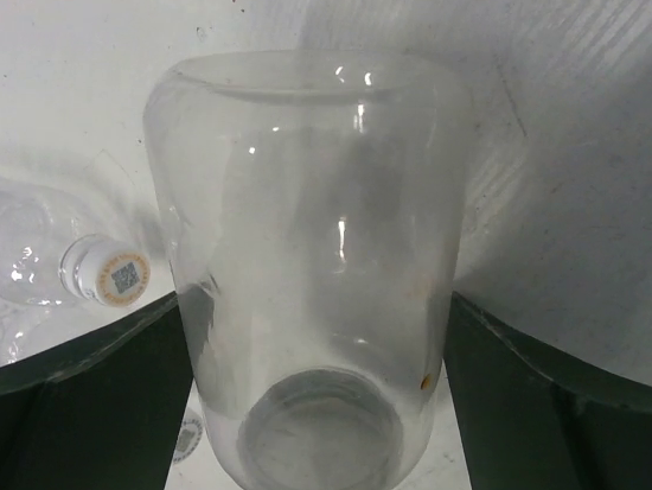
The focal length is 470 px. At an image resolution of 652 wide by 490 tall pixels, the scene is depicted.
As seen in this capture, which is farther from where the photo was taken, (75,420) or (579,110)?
(579,110)

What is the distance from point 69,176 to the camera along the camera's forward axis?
265mm

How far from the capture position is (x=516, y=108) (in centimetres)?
11.4

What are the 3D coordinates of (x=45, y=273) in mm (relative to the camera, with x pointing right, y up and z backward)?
(-141, -14, -236)

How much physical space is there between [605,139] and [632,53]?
1.9cm

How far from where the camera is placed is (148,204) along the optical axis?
0.23 meters

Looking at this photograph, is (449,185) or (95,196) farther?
(95,196)

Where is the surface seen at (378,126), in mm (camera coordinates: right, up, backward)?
(15, 34, -133)

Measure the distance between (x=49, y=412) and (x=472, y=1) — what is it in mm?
120

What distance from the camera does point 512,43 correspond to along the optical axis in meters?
0.11

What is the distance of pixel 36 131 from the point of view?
266 millimetres

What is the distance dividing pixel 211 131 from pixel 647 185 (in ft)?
0.41

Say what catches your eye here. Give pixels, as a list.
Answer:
- clear unlabelled plastic bottle [317, 193]

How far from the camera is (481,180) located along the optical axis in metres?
0.13

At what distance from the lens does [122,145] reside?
222mm

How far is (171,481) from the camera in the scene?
0.39 metres

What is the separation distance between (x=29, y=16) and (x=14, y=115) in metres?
0.07

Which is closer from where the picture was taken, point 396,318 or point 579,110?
point 579,110
